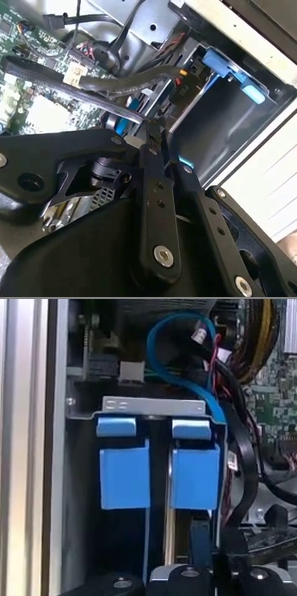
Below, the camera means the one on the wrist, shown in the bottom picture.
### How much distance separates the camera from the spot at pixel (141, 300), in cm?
I'd say 20.8 centimeters.

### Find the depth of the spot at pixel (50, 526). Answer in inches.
Roughly 6.8 inches from the viewpoint.

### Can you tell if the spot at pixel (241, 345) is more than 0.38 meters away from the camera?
No

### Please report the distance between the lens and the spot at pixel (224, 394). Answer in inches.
Looks like 9.7 inches.

